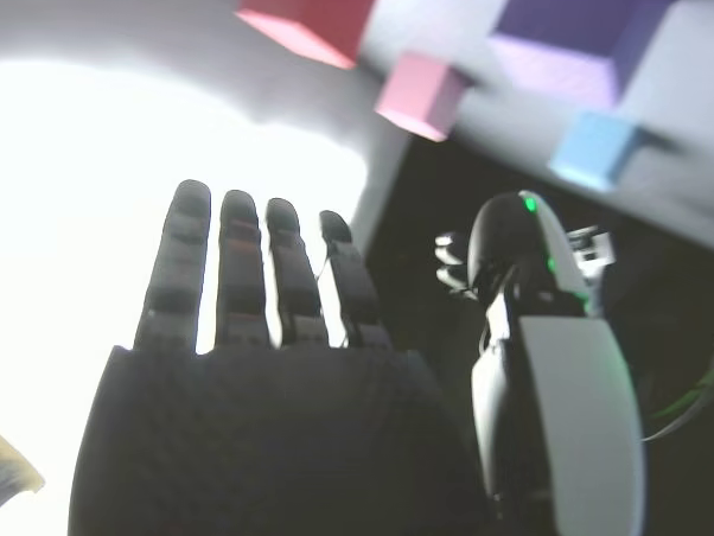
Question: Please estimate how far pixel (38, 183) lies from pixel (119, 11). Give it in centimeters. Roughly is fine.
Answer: about 16 cm

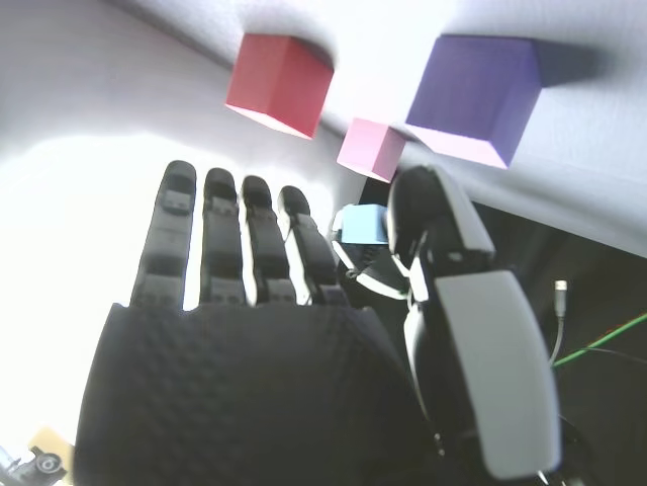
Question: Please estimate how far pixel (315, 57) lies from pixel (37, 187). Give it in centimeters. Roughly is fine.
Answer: about 31 cm

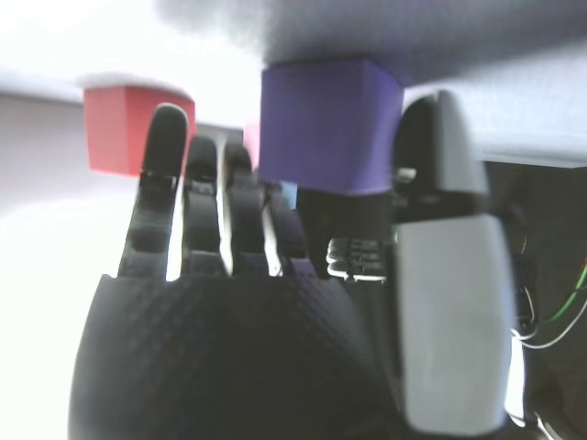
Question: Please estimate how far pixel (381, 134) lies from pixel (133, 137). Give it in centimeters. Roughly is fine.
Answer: about 16 cm

